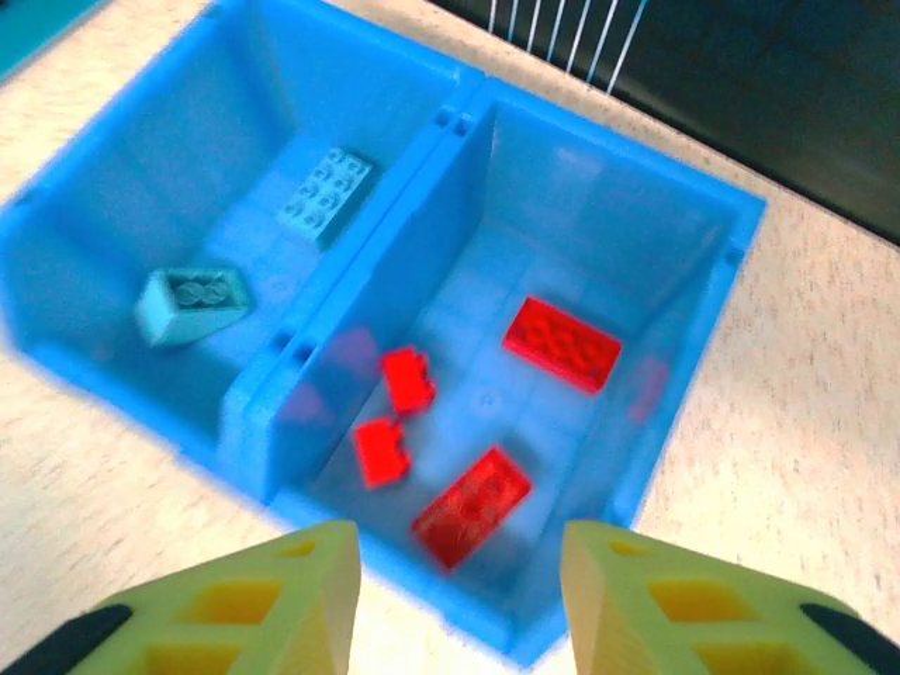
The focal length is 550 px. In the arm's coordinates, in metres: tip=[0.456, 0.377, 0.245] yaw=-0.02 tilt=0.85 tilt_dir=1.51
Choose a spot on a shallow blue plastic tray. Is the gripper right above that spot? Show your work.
Shallow blue plastic tray: pixel (504, 200)
Going straight down, the gripper lands at: (442, 563)
Gap right in the picture ≈ 0.039 m
Gap up in the picture ≈ 0.209 m
Picture right, in the arm's axes = (cos(yaw), sin(yaw)) = (cos(-0.02), sin(-0.02)) = (1.000, -0.020)
Picture up, in the arm's axes = (-sin(yaw), cos(yaw)) = (0.020, 1.000)
Move = gap right · picture right + gap up · picture up = 0.039 · (1.000, -0.020) + 0.209 · (0.020, 1.000) = (0.043, 0.208) m
New position = tip + move = (0.456, 0.377) + (0.043, 0.208) = (0.499, 0.585) m
Length of the move = √(0.043² + 0.208²) = 0.212 m
Lined up (within 0.02 m)? 0.212 ≥ 0.02, so no
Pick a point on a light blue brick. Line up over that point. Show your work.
Light blue brick: pixel (189, 303)
Going straight down, the gripper lands at: (442, 563)
Gap right in the picture ≈ -0.147 m
Gap up in the picture ≈ 0.141 m
Picture right, in the arm's axes = (cos(yaw), sin(yaw)) = (cos(-0.02), sin(-0.02)) = (1.000, -0.020)
Picture up, in the arm's axes = (-sin(yaw), cos(yaw)) = (0.020, 1.000)
Move = gap right · picture right + gap up · picture up = -0.147 · (1.000, -0.020) + 0.141 · (0.020, 1.000) = (-0.144, 0.144) m
New position = tip + move = (0.456, 0.377) + (-0.144, 0.144) = (0.312, 0.521) m
Length of the move = √((-0.144)² + 0.144²) = 0.204 m
Lined up already (within 0.02 m)? 0.204 ≥ 0.02, so no
